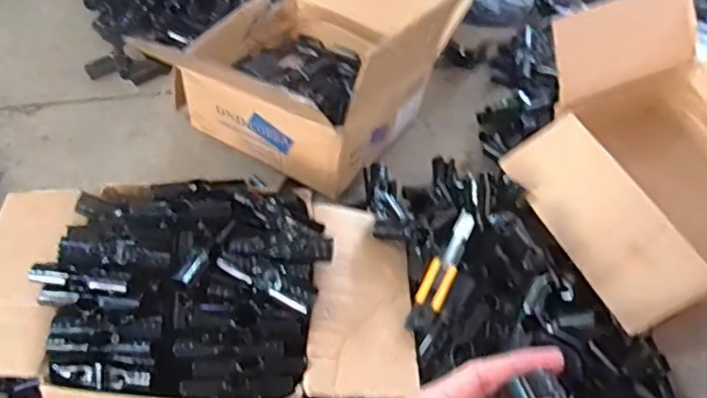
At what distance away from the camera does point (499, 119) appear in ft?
3.570

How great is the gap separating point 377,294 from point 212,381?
9.15 inches

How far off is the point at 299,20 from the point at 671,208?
73.6 cm

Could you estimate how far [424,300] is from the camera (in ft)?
2.531

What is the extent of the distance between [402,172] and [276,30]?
0.379 meters

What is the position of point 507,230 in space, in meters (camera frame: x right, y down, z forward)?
(0.212, 0.044, 0.848)

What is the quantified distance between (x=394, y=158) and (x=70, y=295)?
0.573 metres

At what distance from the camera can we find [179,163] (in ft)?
3.374

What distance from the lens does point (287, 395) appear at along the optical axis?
68.0cm

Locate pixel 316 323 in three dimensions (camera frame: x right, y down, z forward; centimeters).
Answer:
(-4.7, 15.3, 72.9)

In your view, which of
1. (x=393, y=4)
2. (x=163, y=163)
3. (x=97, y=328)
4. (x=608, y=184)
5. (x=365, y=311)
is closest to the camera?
(x=97, y=328)

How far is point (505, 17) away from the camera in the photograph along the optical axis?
124.8 centimetres

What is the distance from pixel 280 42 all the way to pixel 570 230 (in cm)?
62.8

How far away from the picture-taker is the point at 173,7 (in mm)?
1098

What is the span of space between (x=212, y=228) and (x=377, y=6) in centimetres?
61.6

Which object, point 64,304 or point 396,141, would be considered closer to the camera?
point 64,304

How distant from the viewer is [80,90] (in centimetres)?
107.2

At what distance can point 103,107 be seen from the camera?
104.1 cm

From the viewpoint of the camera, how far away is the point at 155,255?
0.724 m

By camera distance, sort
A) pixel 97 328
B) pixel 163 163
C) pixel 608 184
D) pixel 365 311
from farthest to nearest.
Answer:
pixel 163 163 → pixel 608 184 → pixel 365 311 → pixel 97 328

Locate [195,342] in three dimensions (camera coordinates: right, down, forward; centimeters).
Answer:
(-18.5, 16.8, 67.7)

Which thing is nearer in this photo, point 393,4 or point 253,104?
point 253,104
